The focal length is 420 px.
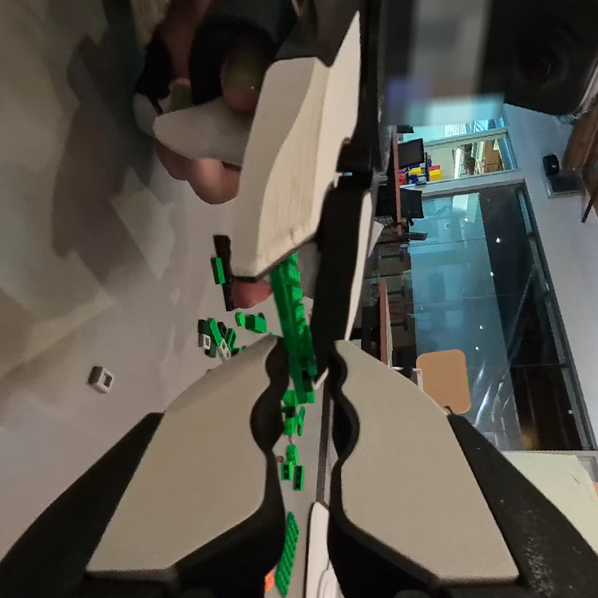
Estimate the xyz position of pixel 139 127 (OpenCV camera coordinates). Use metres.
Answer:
(-0.074, -0.075, 0.212)

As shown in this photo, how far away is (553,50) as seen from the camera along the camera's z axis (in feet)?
0.556

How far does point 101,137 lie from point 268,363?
131 mm

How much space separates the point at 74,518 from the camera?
0.065 m

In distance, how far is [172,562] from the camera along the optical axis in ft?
0.189

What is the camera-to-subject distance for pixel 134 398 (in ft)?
0.581

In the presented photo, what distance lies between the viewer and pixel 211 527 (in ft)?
0.207

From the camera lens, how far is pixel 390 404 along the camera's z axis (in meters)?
0.094

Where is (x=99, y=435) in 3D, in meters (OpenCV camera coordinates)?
(-0.077, 0.053, 0.154)

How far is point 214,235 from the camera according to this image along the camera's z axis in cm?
27.7

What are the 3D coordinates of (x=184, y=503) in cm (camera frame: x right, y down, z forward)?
(-2.0, 3.6, 6.8)

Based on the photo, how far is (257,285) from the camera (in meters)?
0.194

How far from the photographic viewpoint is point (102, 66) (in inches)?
7.63
